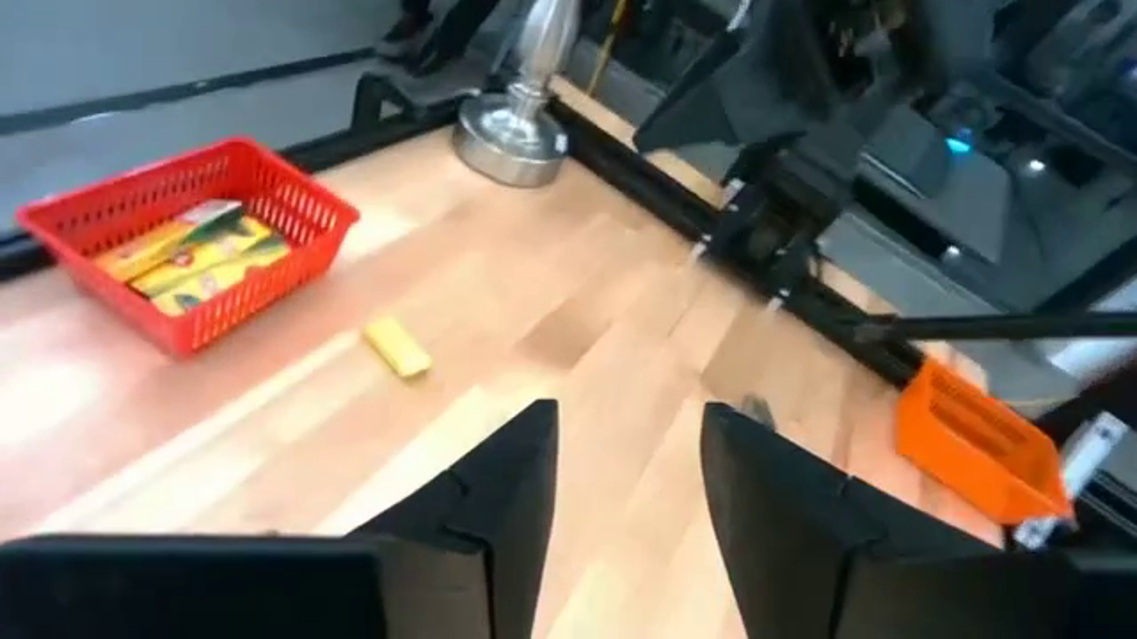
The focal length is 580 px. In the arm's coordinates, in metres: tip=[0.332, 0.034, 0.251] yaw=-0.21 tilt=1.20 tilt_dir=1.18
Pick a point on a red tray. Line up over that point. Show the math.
Red tray: at (84, 220)
Spot straight below the gripper: below the picture
Offset right in the picture ≈ -0.240 m
Offset up in the picture ≈ 0.230 m
Picture right, in the arm's axes = (cos(yaw), sin(yaw)) = (cos(-0.21), sin(-0.21)) = (0.978, -0.208)
Picture up, in the arm's axes = (-sin(yaw), cos(yaw)) = (0.208, 0.978)
Move = offset right · picture right + offset up · picture up = -0.240 · (0.978, -0.208) + 0.230 · (0.208, 0.978) = (-0.187, 0.275) m
Target = tip + move = (0.332, 0.034) + (-0.187, 0.275) = (0.145, 0.309) m
Distance to move = √((-0.187)² + 0.275²) = 0.333 m
Already lined up (within 0.02 m)? 0.333 ≥ 0.02, so no
